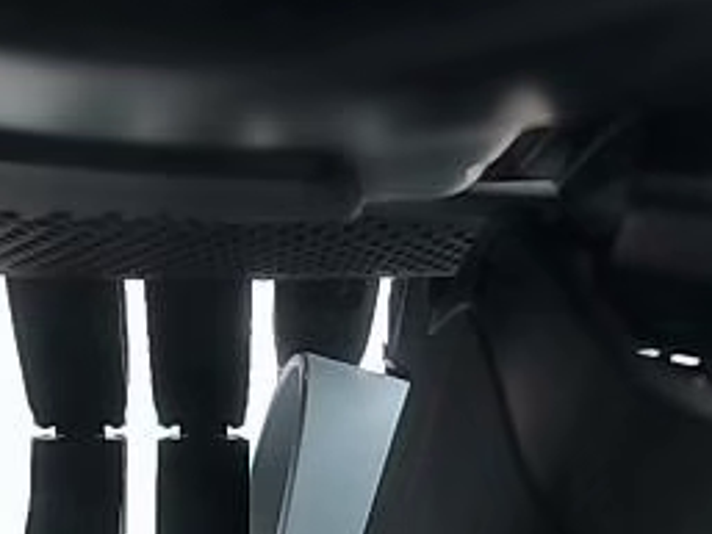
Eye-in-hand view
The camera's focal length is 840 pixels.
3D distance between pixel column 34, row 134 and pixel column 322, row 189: 2.1 cm
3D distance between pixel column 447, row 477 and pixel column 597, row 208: 2.7 cm
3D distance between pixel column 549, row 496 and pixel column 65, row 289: 7.4 cm
